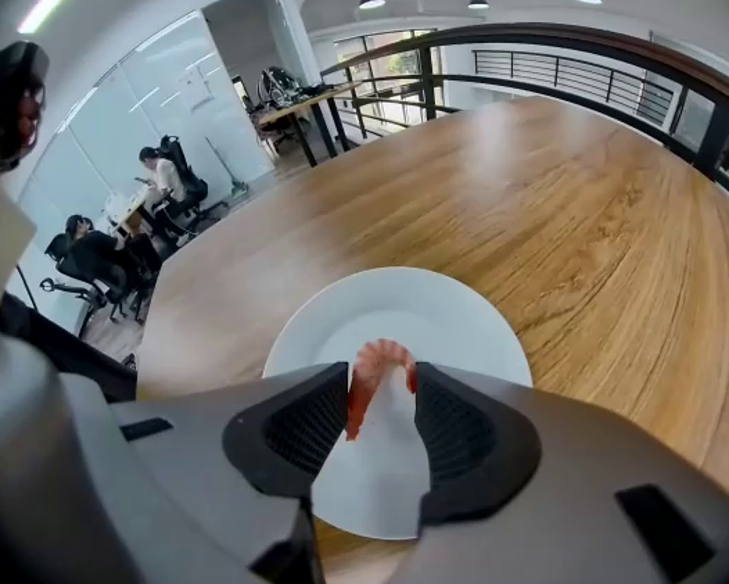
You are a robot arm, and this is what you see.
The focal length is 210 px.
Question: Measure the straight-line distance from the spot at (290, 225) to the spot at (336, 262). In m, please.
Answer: 0.087 m

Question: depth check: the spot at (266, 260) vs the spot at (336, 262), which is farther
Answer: the spot at (266, 260)

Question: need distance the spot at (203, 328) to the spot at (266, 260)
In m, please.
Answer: 0.091 m

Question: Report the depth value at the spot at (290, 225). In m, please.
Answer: 0.216 m

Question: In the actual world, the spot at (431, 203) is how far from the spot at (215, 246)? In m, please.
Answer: 0.267 m

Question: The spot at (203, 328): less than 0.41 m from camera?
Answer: yep

